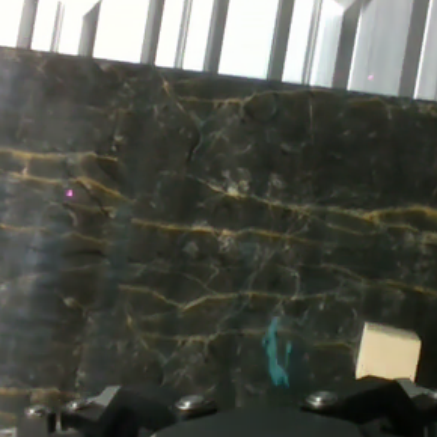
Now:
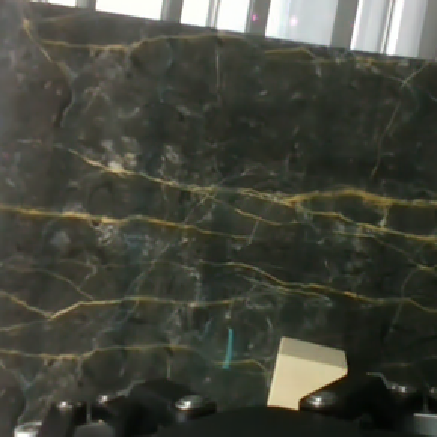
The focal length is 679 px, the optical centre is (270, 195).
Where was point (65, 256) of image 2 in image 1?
[194, 261]
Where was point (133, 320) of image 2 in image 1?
[247, 310]
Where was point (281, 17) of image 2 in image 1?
[359, 75]
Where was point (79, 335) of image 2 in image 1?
[205, 322]
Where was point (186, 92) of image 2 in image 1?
[287, 133]
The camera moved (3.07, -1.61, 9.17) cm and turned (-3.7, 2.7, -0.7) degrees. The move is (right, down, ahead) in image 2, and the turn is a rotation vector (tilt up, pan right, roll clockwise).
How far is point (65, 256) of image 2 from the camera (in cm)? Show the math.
In image 1: (194, 261)
Lens distortion: small
With the camera's turn undone = (194, 261) rotated by (3.7, -2.7, 0.7) degrees = (161, 216)
Parallax in x = 161 − 65 = 96 px
Pixels from centre = 161 − 270 = -109 px
Depth = (focal length × move right − pixels from centre × move ahead) ÷ parallax = (679 × 3.07 − (-109) × 9.17) ÷ 96 = (2084.53 − (-999.53)) ÷ 96 = 3084.06 ÷ 96 = 32.1 cm
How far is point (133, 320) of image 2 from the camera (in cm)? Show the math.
In image 1: (247, 310)
Lens distortion: small
With the camera's turn undone = (247, 310) rotated by (3.7, -2.7, 0.7) degrees = (214, 265)
Parallax in x = 214 − 133 = 81 px
Pixels from centre = 214 − 270 = -56 px
Depth = (focal length × move right − pixels from centre × move ahead) ÷ parallax = (679 × 3.07 − (-56) × 9.17) ÷ 81 = (2084.53 − (-513.52)) ÷ 81 = 2598.05 ÷ 81 = 32.1 cm
